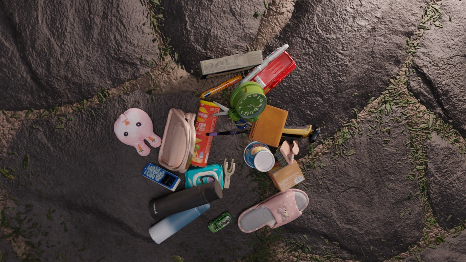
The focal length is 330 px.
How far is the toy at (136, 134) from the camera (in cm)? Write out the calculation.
Edges: (120, 114), (149, 153)
Physical size ≈ 15.7 cm
Size in pixels = sqrt((149 - 120)^2 + (153 - 114)^2) = 49 px
Distance from the camera = focal length * physical size / size in pixels = 330 * 15.7 / 49 = 105.7 cm
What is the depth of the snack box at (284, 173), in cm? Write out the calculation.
Edges: (272, 180), (299, 166)
Physical size ≈ 10.6 cm
Size in pixels = sqrt((299 - 272)^2 + (180 - 166)^2) = 30 px
Distance from the camera = focal length * physical size / size in pixels = 330 * 10.6 / 30 = 116.6 cm
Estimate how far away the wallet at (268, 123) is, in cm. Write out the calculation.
Edges: (273, 106), (262, 143)
Physical size ≈ 13.1 cm
Size in pixels = sqrt((273 - 262)^2 + (143 - 106)^2) = 39 px
Distance from the camera = focal length * physical size / size in pixels = 330 * 13.1 / 39 = 110.8 cm
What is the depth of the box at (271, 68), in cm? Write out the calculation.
Edges: (242, 83), (284, 44)
Physical size ≈ 19.0 cm
Size in pixels = sqrt((284 - 242)^2 + (83 - 44)^2) = 57 px
Distance from the camera = focal length * physical size / size in pixels = 330 * 19.0 / 57 = 110.0 cm
